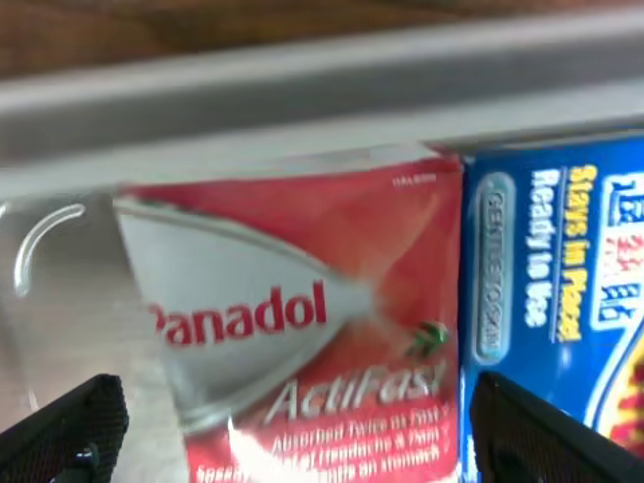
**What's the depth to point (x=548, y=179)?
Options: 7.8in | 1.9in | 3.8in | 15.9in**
3.8in

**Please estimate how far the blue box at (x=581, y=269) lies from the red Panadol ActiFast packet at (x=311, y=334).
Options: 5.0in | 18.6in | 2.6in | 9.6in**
2.6in

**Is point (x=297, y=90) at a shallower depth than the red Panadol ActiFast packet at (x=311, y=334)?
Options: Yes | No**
No

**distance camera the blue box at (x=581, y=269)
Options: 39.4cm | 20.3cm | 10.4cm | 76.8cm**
10.4cm

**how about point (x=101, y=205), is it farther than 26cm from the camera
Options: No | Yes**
No

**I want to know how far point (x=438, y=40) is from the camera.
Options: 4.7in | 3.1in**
4.7in

